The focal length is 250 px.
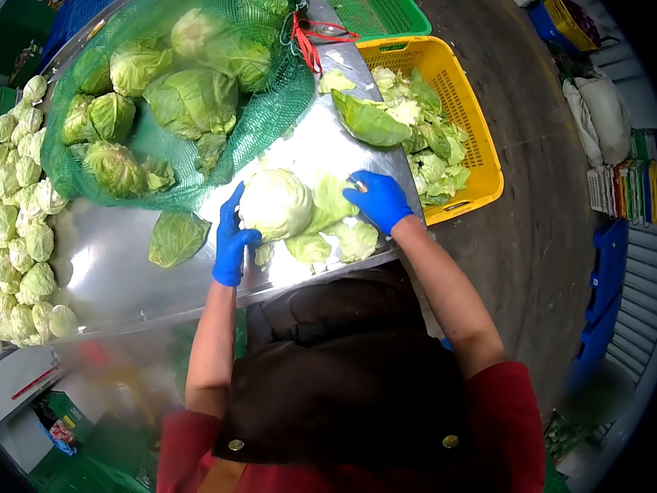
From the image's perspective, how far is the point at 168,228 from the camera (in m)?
0.43

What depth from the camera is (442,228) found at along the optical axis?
50.64 inches

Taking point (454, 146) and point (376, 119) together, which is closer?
point (376, 119)

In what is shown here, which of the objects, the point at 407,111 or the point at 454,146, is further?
the point at 454,146

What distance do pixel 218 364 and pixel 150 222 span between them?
14.19 inches

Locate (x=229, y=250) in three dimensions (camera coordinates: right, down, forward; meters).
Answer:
(-0.147, 0.007, 0.358)

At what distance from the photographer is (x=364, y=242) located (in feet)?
1.61

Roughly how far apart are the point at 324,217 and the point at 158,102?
37.7 centimetres

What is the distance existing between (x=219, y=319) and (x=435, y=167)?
2.586 feet

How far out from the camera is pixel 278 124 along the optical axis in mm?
410

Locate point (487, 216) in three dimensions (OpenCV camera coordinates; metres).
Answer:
(0.949, -0.169, 1.282)

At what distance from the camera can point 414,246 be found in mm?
355

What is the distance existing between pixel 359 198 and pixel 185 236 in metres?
0.34

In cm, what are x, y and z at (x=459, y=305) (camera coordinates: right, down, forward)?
(18.4, 8.2, 31.3)

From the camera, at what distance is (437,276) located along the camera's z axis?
1.109 feet

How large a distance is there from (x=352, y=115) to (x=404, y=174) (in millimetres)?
170

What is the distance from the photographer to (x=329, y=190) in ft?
1.48

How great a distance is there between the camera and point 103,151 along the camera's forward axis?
32.3 centimetres

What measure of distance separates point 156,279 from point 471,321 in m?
0.63

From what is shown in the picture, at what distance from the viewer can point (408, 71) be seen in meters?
0.82

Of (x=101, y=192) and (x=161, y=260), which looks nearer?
(x=101, y=192)
